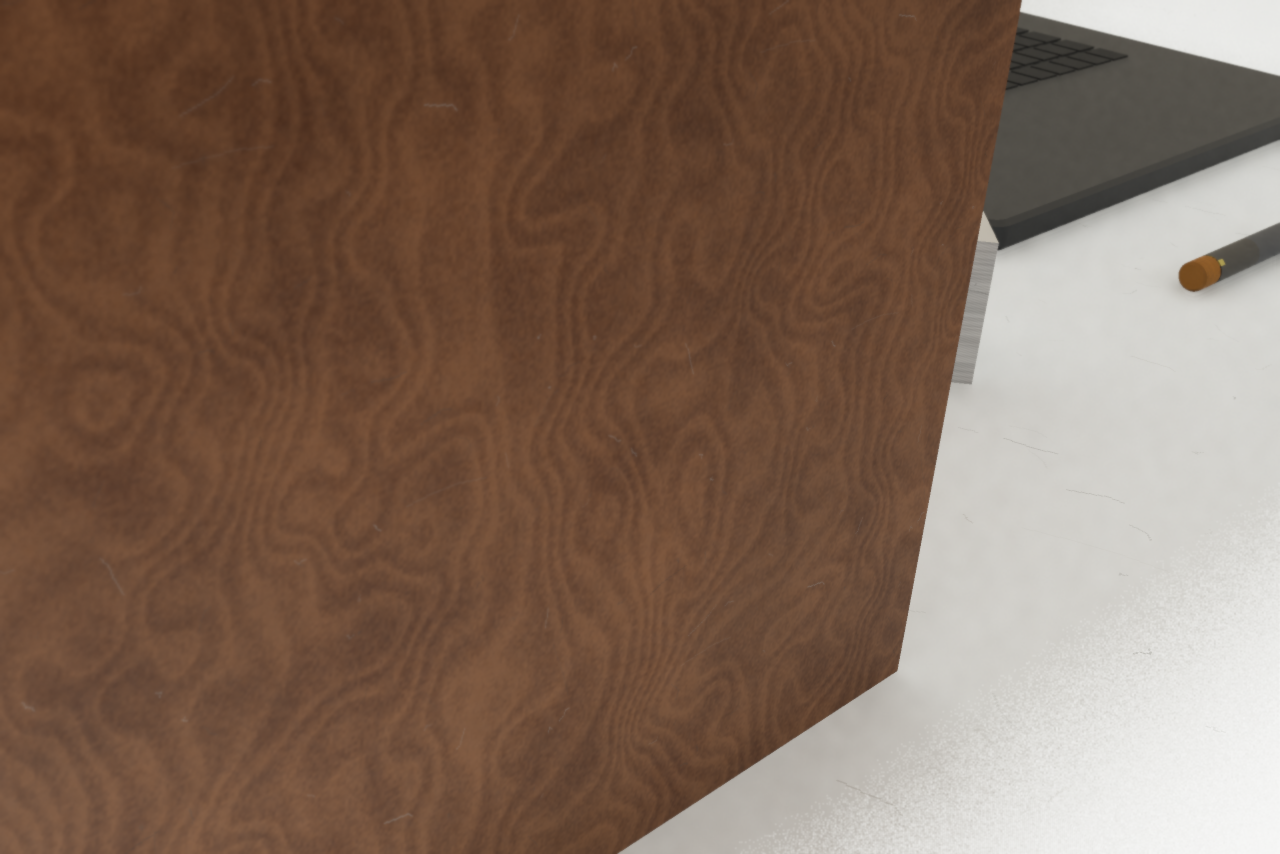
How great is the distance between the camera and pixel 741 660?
358mm

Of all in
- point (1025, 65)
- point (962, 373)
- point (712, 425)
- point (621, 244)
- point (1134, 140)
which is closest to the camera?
point (621, 244)

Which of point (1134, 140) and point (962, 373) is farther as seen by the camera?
point (1134, 140)

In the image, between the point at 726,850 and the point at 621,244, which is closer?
the point at 621,244

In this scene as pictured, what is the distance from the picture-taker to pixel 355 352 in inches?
9.72

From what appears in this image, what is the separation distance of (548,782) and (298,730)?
6.6cm

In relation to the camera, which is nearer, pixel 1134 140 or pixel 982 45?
pixel 982 45

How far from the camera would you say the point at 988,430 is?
0.540 m

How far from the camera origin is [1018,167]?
2.458 feet

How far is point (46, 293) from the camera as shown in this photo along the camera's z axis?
0.206m

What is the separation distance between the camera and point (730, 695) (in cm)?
35.9

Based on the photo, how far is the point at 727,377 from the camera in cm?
31.9

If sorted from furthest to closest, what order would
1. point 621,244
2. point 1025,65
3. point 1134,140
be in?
point 1025,65
point 1134,140
point 621,244

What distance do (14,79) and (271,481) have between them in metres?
0.067

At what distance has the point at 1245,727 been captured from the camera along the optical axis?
1.340 ft

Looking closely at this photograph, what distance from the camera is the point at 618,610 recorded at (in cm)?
31.8

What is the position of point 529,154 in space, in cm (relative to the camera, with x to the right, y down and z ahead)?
(-1.5, -3.7, 26.0)

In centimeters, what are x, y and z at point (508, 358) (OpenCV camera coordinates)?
(-1.9, -1.0, 27.2)

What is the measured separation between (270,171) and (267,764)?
0.086m

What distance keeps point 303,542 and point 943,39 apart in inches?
6.09

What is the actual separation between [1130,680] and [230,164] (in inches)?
10.61

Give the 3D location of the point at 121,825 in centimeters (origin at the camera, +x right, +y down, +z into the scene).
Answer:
(-6.7, 5.1, 24.3)

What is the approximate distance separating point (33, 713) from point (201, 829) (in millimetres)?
39
